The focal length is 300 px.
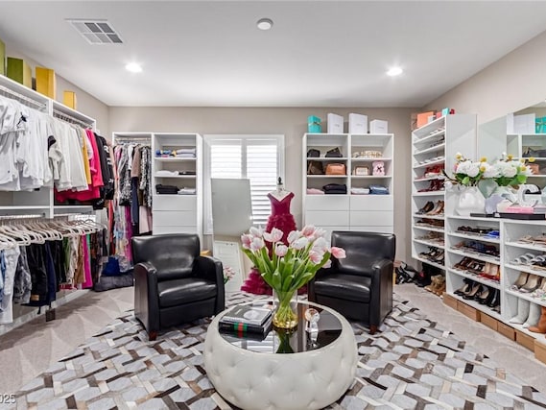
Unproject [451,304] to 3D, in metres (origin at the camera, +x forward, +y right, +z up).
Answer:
(3.48, 2.05, -1.15)

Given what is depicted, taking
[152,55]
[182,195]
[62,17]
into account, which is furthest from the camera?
[182,195]

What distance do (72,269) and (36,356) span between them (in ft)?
3.02

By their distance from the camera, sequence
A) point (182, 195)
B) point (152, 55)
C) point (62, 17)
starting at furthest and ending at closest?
point (182, 195) > point (152, 55) > point (62, 17)

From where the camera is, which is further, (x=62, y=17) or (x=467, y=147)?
(x=467, y=147)

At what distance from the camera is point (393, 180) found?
5014mm

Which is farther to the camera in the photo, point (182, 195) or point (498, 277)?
point (182, 195)

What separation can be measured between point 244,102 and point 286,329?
368 cm

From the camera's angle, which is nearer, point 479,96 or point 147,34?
point 147,34

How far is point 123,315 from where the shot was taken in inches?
125

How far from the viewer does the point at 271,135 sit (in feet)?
16.0

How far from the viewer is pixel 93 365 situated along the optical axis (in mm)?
2197

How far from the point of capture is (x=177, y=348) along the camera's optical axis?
96.7 inches

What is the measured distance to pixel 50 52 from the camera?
121 inches

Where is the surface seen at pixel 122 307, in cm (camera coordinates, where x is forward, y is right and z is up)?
(343, -173, -118)

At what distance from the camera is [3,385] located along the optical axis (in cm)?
195

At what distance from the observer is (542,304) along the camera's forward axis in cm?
239

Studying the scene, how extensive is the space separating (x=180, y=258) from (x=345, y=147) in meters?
3.00

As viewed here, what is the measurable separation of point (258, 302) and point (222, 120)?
3373mm

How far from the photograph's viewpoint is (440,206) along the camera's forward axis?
4010 millimetres

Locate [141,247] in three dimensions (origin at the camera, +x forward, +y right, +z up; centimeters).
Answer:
(304, -134, -43)

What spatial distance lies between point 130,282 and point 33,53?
2.96 m

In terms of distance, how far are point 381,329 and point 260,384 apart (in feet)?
5.33
